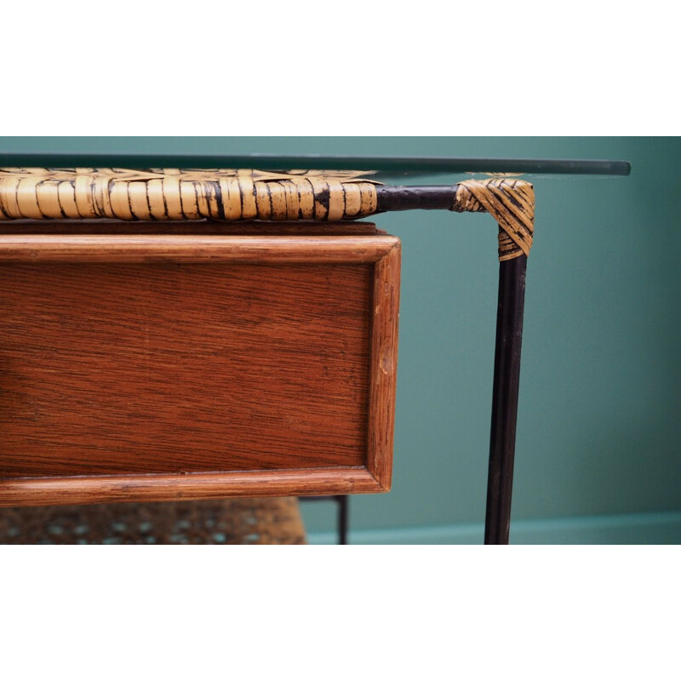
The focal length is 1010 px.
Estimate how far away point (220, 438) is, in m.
0.538
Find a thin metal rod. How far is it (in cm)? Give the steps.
Pixel: (505, 401)
Edge pixels: (497, 541), (515, 258)
Apparent size = √((515 − 497)² + (541 − 258)²) = 284 px
Real size ≈ 16.1 cm
Depth = focal length × real size ÷ apparent size = 1010 × 16.1 ÷ 284 = 57.3 cm
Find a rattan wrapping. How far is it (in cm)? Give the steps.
Pixel: (502, 210)
Edge pixels: (472, 180), (531, 247)
Apparent size = √((531 − 472)² + (247 − 180)²) = 89 px
Real size ≈ 4.8 cm
Depth = focal length × real size ÷ apparent size = 1010 × 4.8 ÷ 89 = 54.5 cm
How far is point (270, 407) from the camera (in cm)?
53.6
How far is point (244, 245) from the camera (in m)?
0.505
